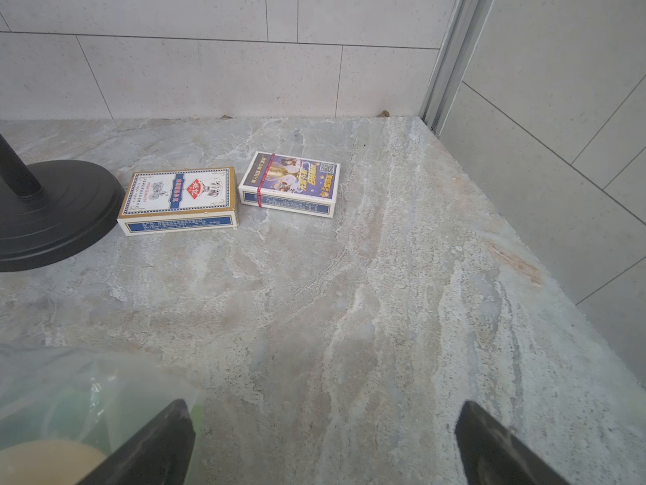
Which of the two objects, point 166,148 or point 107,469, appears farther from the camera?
point 166,148

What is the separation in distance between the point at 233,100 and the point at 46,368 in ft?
1.127

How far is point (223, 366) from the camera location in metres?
0.169

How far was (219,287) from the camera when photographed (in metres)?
0.208

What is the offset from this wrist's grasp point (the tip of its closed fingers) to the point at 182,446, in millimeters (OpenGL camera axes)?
(-45, -5, 9)

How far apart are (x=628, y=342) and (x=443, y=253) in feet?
0.462

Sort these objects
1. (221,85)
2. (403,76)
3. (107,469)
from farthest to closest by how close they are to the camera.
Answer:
(403,76)
(221,85)
(107,469)

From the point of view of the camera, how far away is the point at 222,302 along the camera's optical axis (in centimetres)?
19.9

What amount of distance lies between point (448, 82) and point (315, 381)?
416 millimetres

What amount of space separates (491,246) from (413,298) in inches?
4.37

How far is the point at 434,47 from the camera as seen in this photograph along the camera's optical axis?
394 millimetres

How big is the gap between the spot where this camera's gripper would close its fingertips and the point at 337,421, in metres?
0.075

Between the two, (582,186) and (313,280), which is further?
(582,186)

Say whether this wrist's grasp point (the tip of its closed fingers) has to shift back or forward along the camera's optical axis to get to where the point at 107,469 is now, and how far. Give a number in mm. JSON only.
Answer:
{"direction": "back", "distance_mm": 31}

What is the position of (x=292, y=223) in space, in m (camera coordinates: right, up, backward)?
(-0.030, 0.016, -0.262)

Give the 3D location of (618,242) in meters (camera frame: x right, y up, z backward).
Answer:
(0.236, 0.000, -0.218)

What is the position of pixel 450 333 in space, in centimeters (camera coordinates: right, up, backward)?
(9.3, -6.3, -19.7)

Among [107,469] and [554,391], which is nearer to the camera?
[107,469]

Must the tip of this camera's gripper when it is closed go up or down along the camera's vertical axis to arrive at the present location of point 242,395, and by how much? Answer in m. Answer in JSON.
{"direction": "down", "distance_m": 0.030}

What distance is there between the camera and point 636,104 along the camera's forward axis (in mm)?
210

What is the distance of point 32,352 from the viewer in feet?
0.544

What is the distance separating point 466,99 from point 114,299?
1.436 feet

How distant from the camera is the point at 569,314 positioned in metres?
0.220

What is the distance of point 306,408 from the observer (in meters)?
0.157

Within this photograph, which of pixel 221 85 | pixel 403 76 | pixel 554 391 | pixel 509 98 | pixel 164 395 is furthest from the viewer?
pixel 403 76

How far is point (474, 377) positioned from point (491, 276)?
95 mm

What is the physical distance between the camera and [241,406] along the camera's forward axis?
0.507 feet
